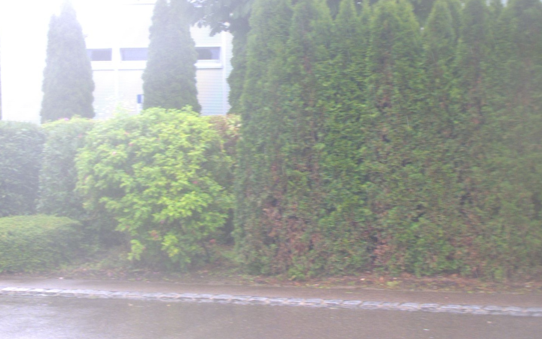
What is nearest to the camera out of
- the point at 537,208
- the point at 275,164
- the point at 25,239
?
the point at 537,208

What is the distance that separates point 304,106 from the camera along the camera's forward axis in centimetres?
1278

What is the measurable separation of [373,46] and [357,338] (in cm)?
284

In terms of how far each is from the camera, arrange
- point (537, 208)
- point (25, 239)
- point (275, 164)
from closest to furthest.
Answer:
point (537, 208) < point (275, 164) < point (25, 239)

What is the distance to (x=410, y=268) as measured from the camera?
41.4 feet

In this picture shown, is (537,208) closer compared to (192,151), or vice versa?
(537,208)

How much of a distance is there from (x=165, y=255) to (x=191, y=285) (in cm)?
50

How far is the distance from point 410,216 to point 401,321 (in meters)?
1.01

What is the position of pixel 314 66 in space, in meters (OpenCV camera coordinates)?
(0.43, -1.01, 12.79)

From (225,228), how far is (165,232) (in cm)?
63

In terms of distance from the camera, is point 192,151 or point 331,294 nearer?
point 331,294

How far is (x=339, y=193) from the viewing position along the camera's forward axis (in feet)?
41.8

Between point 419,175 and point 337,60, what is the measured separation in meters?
1.41

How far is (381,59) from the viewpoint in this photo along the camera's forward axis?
1269 centimetres

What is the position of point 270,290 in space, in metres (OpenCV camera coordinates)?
(-0.01, 1.19, 12.88)

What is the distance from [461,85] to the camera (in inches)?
484

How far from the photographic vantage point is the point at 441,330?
41.0 ft

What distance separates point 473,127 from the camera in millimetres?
12295

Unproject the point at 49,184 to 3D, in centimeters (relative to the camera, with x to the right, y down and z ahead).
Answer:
(-307, 21, 1784)

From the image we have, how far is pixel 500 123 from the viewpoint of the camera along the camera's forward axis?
12.2m

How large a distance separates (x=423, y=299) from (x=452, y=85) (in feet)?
6.63

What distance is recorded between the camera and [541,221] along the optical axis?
39.8 ft
